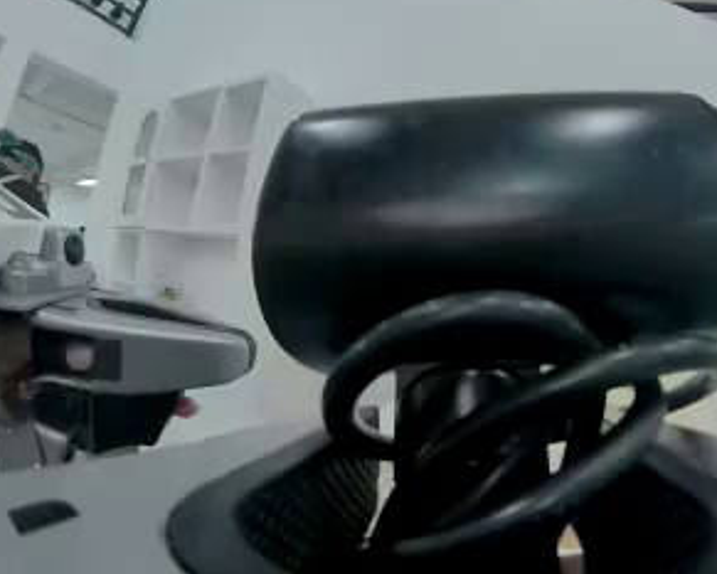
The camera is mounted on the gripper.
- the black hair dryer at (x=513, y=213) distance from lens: 0.07m
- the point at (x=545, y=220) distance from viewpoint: 0.07m
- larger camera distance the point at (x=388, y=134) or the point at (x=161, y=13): the point at (x=161, y=13)
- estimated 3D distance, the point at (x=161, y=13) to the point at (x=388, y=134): 3.45m
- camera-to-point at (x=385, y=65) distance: 1.33m
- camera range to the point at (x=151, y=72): 2.31m
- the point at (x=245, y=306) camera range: 1.39m
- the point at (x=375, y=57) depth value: 1.36m
